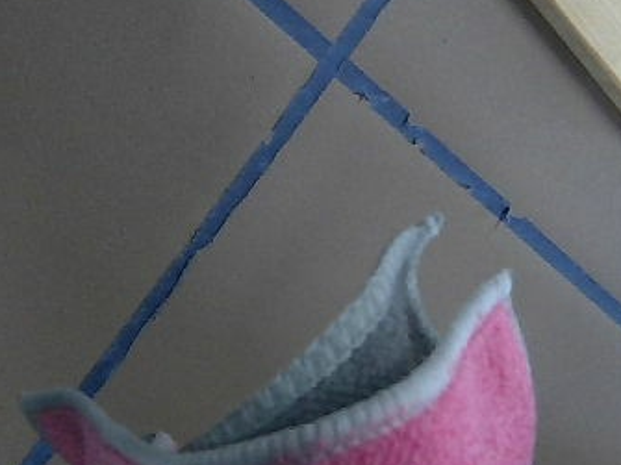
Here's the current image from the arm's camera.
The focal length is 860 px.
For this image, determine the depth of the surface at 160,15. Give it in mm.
341 mm.
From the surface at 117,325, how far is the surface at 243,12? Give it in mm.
143 mm.
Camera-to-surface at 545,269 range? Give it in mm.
458 mm.
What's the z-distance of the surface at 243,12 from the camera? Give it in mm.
354 mm.
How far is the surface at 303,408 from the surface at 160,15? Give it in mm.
233 mm.
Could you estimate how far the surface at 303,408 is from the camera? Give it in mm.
148 mm.
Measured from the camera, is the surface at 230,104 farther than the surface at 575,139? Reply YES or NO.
NO.
